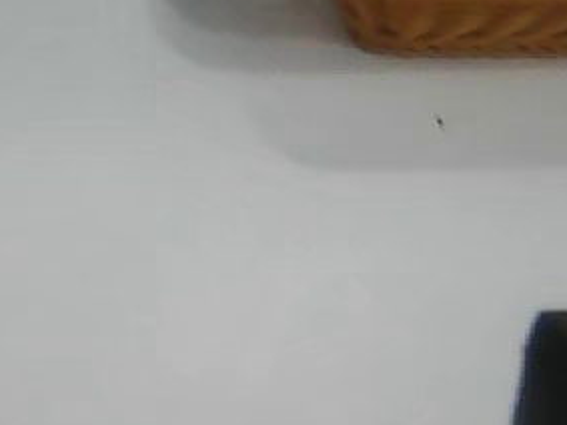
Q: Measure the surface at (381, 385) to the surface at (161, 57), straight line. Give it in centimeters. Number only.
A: 16.2
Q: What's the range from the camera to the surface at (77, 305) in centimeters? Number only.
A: 35.9
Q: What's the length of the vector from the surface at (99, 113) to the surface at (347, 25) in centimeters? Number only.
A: 11.4
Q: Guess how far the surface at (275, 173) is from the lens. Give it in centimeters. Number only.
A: 40.2
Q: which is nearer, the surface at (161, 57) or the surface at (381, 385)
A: surface at (381, 385)
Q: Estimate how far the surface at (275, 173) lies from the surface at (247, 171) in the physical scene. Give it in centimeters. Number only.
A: 1.1
